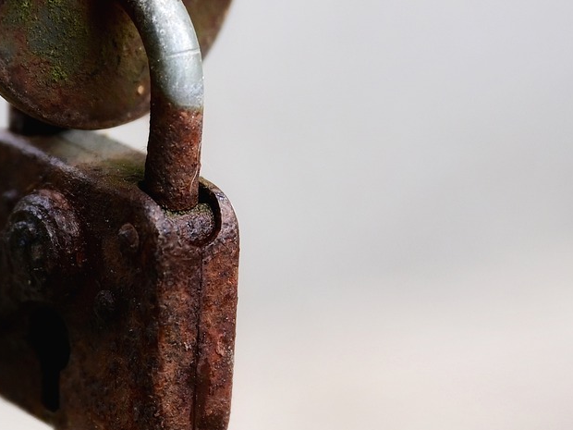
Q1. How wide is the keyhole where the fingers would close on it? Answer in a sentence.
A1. To grasp the keyhole, the gripper must open about 0.5 cm.

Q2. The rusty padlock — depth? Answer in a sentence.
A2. From the viewpoint of this photo, the rusty padlock is 34.0 cm away.

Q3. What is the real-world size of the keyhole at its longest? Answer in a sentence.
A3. A ruler laid along the keyhole would read about 1.5 cm.

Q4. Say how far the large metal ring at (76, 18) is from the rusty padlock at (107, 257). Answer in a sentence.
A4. The 3D distance between the large metal ring at (76, 18) and the rusty padlock at (107, 257) comes to 3.2 cm.

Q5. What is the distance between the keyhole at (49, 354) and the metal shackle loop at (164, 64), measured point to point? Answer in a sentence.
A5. The vector from the keyhole at (49, 354) to the metal shackle loop at (164, 64) has a length of 5.8 cm.

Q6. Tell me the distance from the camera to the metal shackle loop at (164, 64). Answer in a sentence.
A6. The distance from the camera to the metal shackle loop at (164, 64) is 32.9 cm.

